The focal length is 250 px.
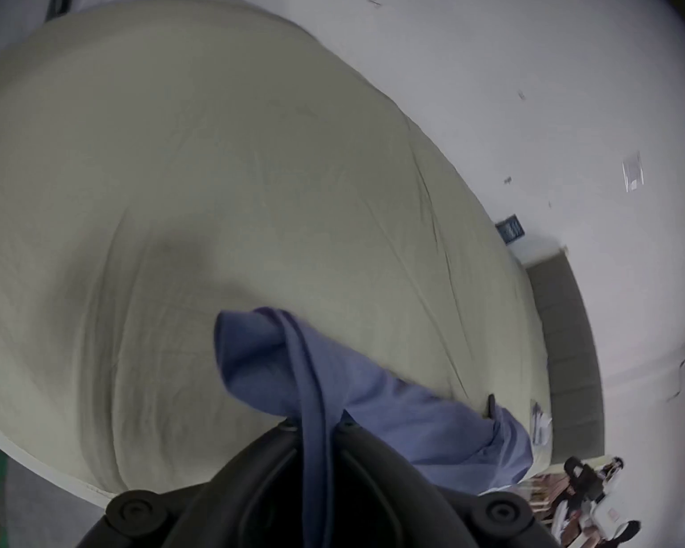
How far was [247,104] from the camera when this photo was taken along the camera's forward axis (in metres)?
0.263

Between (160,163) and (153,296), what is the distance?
0.119 m

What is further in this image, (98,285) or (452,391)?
(452,391)

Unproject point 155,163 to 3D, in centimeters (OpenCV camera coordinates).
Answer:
(-15.3, -9.9, 16.2)

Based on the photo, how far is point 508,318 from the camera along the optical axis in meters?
0.639

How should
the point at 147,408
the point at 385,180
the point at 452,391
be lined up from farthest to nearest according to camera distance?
the point at 385,180 > the point at 452,391 > the point at 147,408

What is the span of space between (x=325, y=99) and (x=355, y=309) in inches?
15.84

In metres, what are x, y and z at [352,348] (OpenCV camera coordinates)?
(0.009, 0.067, 0.221)

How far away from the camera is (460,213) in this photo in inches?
25.26

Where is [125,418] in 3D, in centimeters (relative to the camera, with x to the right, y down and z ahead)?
(-12.2, 7.9, 9.0)

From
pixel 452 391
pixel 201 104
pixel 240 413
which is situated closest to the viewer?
pixel 240 413

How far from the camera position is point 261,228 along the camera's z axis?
209 millimetres

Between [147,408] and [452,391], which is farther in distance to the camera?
[452,391]

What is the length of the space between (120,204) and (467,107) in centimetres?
118.0

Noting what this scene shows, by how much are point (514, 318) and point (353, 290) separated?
0.717 metres

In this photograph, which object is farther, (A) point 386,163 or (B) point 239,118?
(A) point 386,163

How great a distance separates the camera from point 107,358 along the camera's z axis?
0.319 ft

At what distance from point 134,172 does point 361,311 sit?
243 mm

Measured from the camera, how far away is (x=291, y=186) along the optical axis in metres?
0.253

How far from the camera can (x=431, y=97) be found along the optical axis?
0.846 m

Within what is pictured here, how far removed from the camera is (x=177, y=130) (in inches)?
7.31

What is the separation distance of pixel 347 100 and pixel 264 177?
0.388m

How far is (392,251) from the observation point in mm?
328
